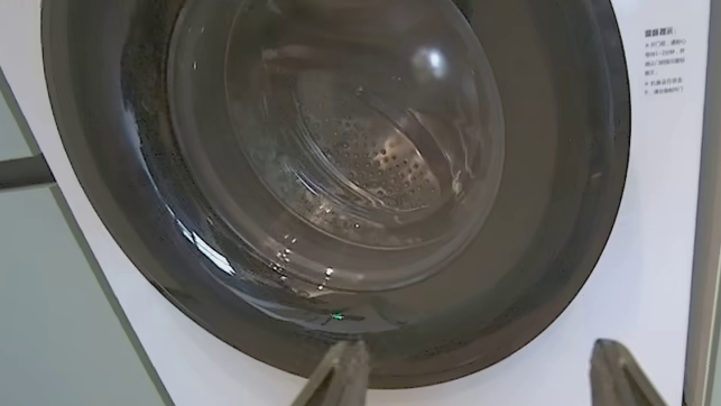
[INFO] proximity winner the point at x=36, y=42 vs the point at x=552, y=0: The point at x=552, y=0.
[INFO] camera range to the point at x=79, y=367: 30.3in.
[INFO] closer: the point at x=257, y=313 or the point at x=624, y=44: The point at x=624, y=44.
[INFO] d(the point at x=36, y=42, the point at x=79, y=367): 16.5in.
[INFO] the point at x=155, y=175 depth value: 22.6in.
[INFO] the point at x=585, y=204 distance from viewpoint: 16.9in.
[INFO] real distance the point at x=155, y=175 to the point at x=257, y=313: 6.5in.
